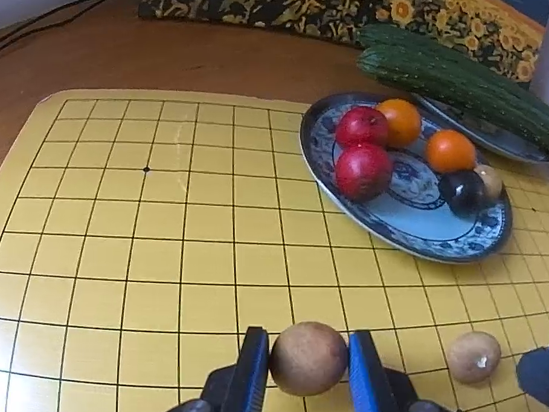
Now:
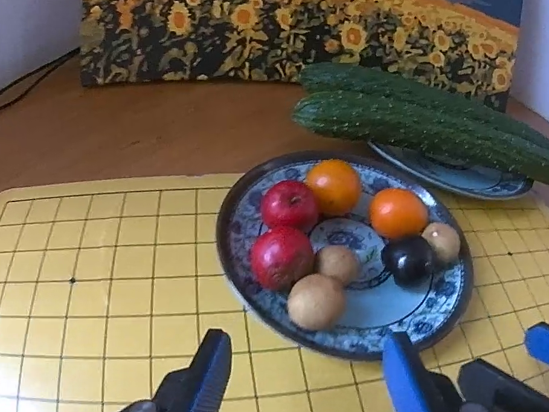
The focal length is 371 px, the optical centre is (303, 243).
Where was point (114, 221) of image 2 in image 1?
[189, 124]
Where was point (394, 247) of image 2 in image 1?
[451, 177]
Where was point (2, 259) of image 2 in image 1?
[61, 148]
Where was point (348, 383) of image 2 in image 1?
[416, 285]
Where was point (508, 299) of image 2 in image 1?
[535, 244]
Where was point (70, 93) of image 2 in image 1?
[125, 21]
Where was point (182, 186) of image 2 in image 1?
[254, 105]
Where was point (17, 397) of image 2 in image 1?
[75, 277]
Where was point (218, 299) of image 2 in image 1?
[299, 199]
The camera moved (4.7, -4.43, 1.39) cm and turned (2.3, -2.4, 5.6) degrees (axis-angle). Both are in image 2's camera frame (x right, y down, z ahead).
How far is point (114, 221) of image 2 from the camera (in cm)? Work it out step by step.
Same point in image 1: (189, 124)
Lens distortion: too large to triangulate
Estimated depth ≈ 20.4 cm
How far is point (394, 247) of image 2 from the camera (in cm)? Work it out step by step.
Same point in image 1: (451, 177)
Lens distortion: too large to triangulate
Estimated depth ≈ 19.4 cm
